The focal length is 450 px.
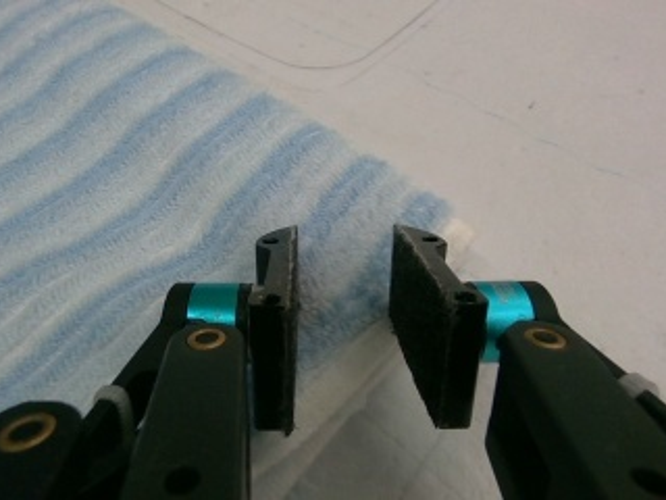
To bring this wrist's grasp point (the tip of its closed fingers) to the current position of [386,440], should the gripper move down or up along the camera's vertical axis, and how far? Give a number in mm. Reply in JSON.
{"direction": "down", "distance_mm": 36}

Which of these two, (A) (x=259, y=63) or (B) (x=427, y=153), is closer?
(B) (x=427, y=153)

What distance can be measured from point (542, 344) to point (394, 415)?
47mm

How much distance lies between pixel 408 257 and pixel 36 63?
6.40 inches

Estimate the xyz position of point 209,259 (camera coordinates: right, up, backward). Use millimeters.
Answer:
(-29, -2, -103)

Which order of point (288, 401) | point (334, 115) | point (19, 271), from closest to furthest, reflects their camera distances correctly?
point (288, 401) → point (19, 271) → point (334, 115)

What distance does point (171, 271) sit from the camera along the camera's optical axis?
101mm

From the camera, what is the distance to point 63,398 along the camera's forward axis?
0.087 m

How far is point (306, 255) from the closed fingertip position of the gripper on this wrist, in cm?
1.3

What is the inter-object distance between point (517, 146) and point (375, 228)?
7.2 cm

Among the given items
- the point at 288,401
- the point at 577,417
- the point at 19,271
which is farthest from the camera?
the point at 19,271

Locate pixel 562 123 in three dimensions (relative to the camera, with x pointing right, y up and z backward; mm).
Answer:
(77, 42, -157)

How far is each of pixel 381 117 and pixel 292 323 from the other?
0.104 m

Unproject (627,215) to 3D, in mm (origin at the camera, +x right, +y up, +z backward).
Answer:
(86, 10, -138)

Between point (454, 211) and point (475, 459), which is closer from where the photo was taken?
point (475, 459)

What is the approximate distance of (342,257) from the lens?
0.336 ft

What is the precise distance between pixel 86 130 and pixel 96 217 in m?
0.049

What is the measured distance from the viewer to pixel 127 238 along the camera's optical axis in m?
0.107

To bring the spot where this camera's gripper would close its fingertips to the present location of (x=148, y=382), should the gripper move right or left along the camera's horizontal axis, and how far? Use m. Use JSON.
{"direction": "left", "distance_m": 0.028}

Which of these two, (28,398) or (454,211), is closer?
(28,398)

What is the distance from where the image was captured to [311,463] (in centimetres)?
9.9

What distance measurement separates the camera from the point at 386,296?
0.327 ft

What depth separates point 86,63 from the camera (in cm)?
16.0

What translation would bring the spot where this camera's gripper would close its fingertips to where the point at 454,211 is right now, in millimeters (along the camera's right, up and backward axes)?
(35, 18, -22)

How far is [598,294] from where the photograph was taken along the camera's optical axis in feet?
0.407

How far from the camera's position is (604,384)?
2.38 inches

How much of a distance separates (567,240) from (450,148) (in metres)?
0.044
